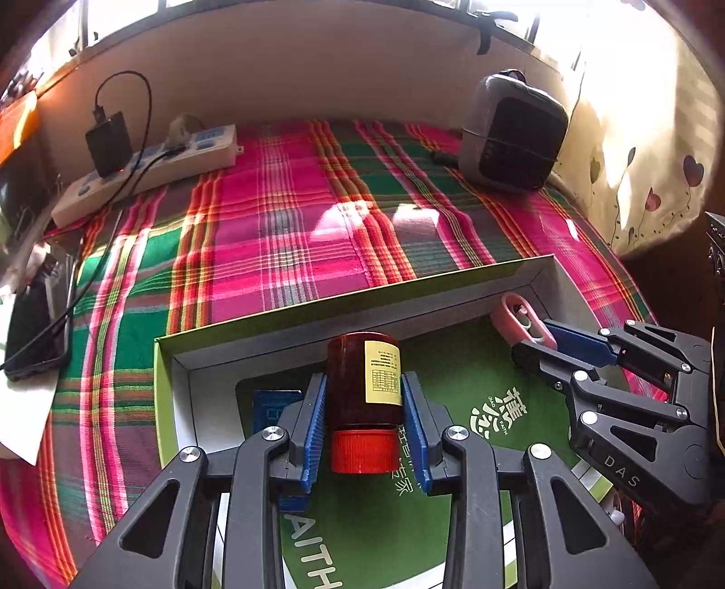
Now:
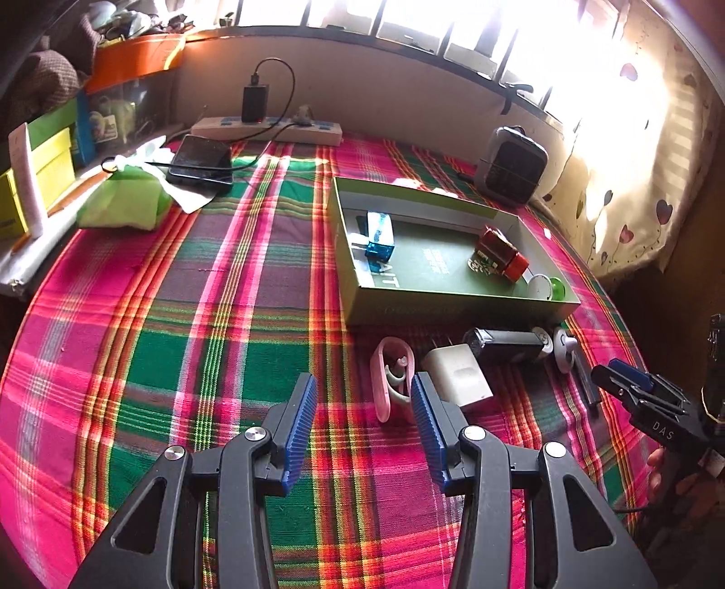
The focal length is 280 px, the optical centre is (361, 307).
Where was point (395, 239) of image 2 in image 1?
hidden
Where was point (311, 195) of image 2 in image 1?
hidden
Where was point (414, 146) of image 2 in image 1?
[359, 120]
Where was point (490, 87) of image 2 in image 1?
[455, 18]
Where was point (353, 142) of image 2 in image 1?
[258, 145]
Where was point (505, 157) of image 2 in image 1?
[504, 123]
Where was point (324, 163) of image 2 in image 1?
[195, 226]
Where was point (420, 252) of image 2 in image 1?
hidden
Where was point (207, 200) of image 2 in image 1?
[51, 394]
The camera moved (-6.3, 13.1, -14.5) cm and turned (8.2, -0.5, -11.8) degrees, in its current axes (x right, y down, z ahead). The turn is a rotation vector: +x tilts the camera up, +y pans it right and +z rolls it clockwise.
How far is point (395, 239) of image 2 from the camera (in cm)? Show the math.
Match in image 1: hidden, so can't triangulate
Depth by eye ≈ 25.2 cm
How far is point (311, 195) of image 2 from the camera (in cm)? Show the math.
Match in image 1: hidden, so can't triangulate
Depth by eye ≈ 27.2 cm
